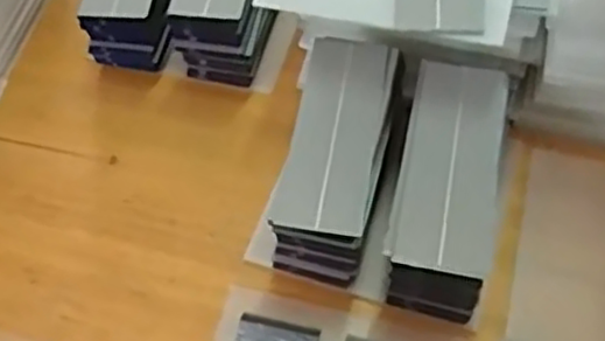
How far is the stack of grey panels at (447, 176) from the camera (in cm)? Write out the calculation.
Edge pixels: (468, 67), (427, 314)
Real span ≈ 16.3 cm
Apparent span = √((468 − 427)² + (314 − 67)²) = 250 px
Focal length ≈ 800 px
Distance from the camera = focal length × real span ÷ apparent span = 800 × 16.3 ÷ 250 = 52.2 cm
